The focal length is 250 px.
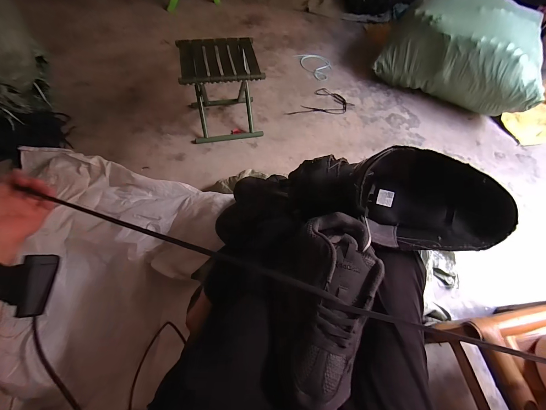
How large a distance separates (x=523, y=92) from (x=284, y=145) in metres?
1.091

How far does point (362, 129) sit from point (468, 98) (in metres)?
0.568

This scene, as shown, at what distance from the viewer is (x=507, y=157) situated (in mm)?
1238

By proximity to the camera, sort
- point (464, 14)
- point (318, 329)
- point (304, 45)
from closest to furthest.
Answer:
point (318, 329), point (464, 14), point (304, 45)

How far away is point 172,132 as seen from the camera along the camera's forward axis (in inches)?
45.35

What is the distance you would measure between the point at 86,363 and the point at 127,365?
0.102 m

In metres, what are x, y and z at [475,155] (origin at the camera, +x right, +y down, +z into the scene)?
(1.007, -0.244, 1.232)

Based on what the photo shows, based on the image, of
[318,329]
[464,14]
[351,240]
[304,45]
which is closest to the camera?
[318,329]

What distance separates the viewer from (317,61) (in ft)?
5.003

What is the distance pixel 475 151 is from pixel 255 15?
1707 mm

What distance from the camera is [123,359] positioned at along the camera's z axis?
24.72 inches

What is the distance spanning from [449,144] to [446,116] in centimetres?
19.9

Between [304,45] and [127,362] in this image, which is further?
[304,45]

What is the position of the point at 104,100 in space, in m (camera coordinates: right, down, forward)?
(-0.854, -0.529, 1.261)

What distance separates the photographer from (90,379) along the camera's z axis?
0.593 meters

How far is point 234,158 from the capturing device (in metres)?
1.096

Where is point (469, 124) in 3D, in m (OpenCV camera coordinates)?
(1.045, -0.426, 1.321)

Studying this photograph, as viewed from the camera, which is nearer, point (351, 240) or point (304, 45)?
point (351, 240)

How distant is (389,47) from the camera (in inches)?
52.51

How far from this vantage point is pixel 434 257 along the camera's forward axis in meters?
0.881

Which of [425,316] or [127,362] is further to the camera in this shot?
[425,316]

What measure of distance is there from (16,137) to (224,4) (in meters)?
1.661

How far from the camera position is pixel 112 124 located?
1208 mm
